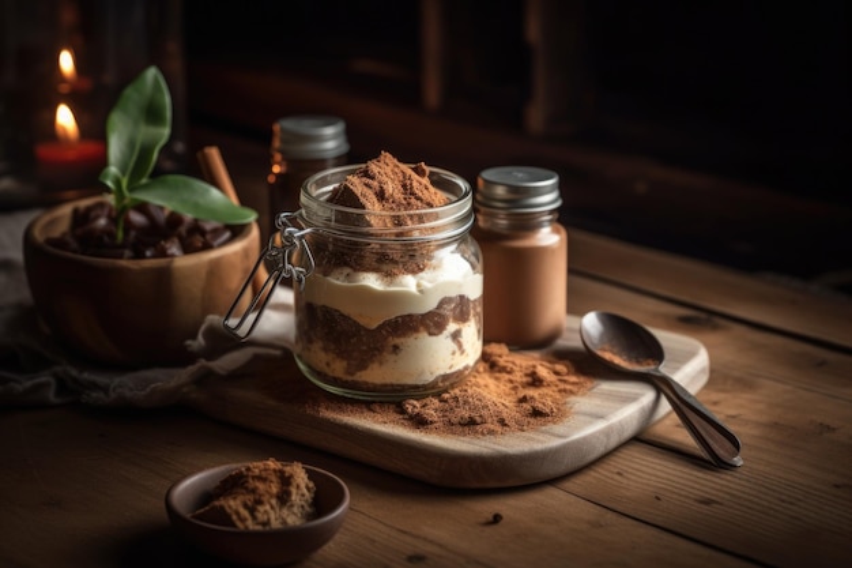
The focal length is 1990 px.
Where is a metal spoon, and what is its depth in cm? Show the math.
Location: (648, 363)
Endpoints: (590, 312), (742, 463)
Size in pixels = sqrt((742 - 590)**2 + (463 - 312)**2) = 214 px
Actual size ~ 10.6 cm
Distance = focal length * actual size / size in pixels = 1990 * 10.6 / 214 = 98.6 cm
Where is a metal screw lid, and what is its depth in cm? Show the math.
Location: (519, 188)
Endpoints: (477, 187), (558, 191)
Size in pixels = sqrt((558 - 477)**2 + (191 - 187)**2) = 81 px
Actual size ~ 4.0 cm
Distance = focal length * actual size / size in pixels = 1990 * 4.0 / 81 = 98.3 cm
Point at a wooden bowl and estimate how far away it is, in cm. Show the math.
Location: (132, 293)
Endpoints: (31, 290), (247, 298)
Size in pixels = sqrt((247 - 31)**2 + (298 - 290)**2) = 216 px
Actual size ~ 10.5 cm
Distance = focal length * actual size / size in pixels = 1990 * 10.5 / 216 = 96.7 cm
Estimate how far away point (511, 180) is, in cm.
98.4
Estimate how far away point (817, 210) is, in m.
1.345
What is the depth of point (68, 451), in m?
0.926
